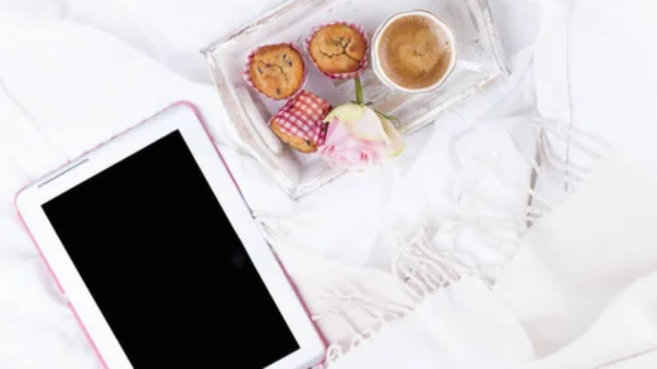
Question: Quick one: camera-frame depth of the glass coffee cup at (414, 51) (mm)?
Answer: 999 millimeters

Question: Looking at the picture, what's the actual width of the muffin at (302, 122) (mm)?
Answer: 48 millimeters

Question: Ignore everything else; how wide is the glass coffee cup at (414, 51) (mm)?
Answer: 71 millimeters

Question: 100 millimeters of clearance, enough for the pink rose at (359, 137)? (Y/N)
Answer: Y

